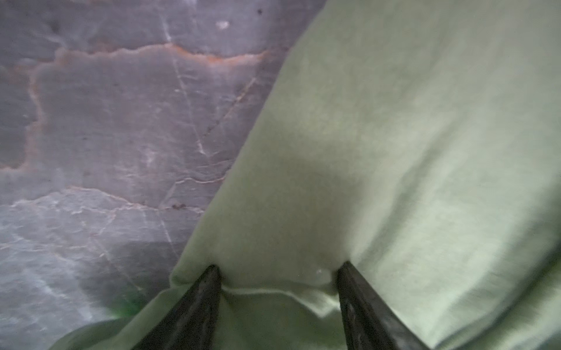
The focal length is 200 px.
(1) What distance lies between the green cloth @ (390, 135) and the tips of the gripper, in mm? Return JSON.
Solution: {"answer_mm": 78}
